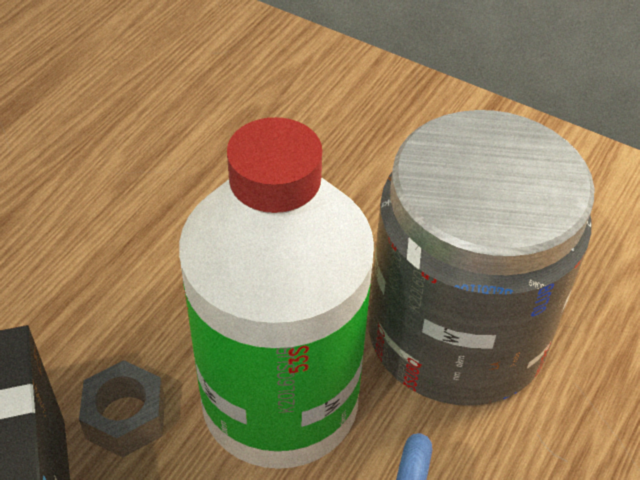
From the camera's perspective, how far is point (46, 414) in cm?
34.8

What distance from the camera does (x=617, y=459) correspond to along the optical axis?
0.39 meters

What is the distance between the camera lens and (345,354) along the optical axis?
34.2 cm

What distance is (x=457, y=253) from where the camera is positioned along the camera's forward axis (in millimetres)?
334

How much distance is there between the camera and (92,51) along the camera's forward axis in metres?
0.56

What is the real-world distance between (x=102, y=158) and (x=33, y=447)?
0.725 ft

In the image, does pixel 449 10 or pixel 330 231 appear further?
pixel 449 10

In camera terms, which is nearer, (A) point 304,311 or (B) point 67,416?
(A) point 304,311

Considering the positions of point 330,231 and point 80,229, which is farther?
point 80,229

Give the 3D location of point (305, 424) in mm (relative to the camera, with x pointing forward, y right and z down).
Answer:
(363, -6, 71)

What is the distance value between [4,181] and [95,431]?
0.17 m

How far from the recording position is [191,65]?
21.73 inches

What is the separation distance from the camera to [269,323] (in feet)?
1.01

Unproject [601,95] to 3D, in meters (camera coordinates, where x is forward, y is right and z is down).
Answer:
(0.625, 0.187, -0.096)

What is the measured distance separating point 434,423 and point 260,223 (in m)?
0.15

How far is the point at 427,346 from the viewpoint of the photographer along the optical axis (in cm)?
37.7

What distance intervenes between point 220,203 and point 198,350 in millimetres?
67

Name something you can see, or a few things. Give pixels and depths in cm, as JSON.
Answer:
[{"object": "jar", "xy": [477, 254], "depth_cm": 33.1}, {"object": "nut", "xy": [116, 389], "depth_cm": 40.1}]
